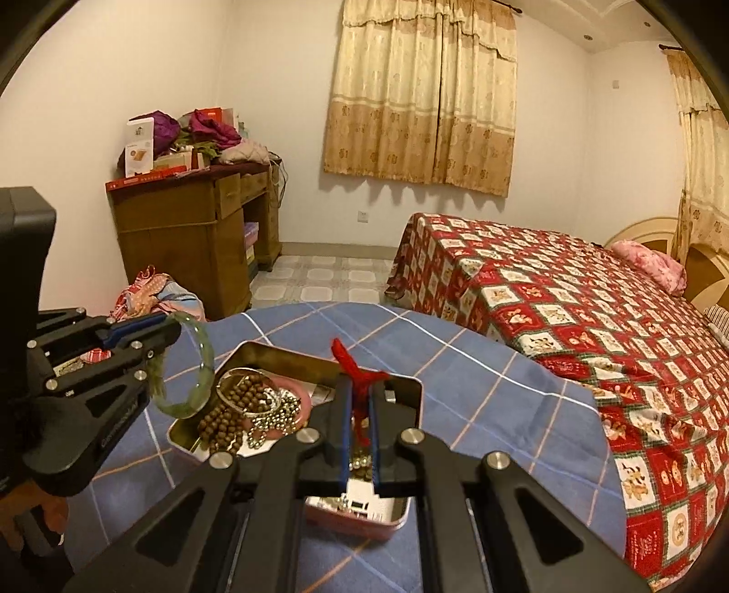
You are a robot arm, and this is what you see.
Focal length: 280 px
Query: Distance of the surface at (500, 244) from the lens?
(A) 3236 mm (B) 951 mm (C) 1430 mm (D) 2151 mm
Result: (B) 951 mm
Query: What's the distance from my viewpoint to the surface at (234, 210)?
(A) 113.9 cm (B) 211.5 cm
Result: (A) 113.9 cm
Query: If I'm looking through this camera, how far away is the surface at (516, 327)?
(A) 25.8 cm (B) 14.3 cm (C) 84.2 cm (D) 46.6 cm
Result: (D) 46.6 cm
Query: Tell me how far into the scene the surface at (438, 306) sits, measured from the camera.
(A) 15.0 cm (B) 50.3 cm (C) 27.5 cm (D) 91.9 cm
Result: (D) 91.9 cm
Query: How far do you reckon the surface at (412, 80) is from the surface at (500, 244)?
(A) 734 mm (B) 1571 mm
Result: (B) 1571 mm
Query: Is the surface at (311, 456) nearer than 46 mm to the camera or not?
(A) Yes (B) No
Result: (B) No
